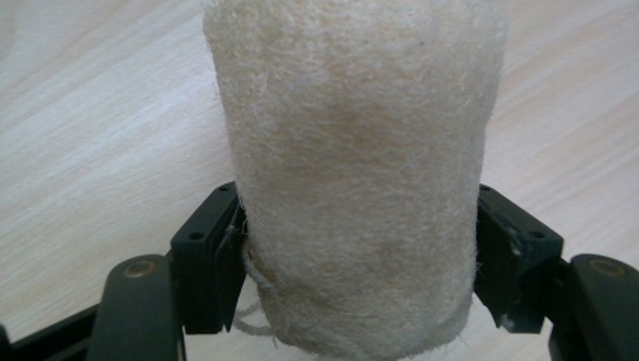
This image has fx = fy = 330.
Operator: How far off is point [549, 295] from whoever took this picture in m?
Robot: 0.068 meters
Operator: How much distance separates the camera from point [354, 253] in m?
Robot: 0.055 meters
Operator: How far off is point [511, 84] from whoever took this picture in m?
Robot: 0.141 meters
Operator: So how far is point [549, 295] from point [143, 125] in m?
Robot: 0.130 meters
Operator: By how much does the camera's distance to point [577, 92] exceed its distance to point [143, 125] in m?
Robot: 0.030 meters
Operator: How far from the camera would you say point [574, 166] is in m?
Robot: 0.153 meters
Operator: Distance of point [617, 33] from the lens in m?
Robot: 0.146 meters
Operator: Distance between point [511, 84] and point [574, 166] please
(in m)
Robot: 0.052 meters
